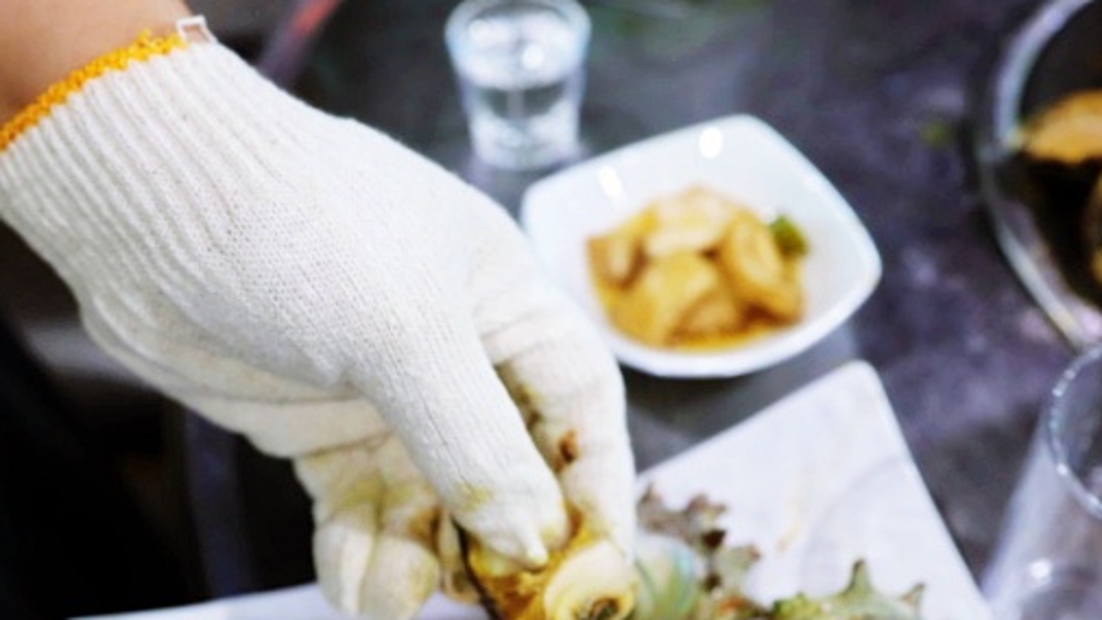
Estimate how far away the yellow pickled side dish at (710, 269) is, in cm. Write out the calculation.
Edge pixels: (585, 254), (807, 254)
True size: about 6.5 cm
Size in the image = 807 - 585 = 222 px
Focal length: about 1770 px
Depth = focal length * true size / size in the image = 1770 * 6.5 / 222 = 51.8 cm
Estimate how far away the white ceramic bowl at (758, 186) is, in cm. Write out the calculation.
Edge pixels: (586, 312), (829, 181)
True size: about 8.4 cm
Size in the image = sqrt((829 - 586)^2 + (312 - 181)^2) = 276 px
Depth = focal length * true size / size in the image = 1770 * 8.4 / 276 = 53.9 cm
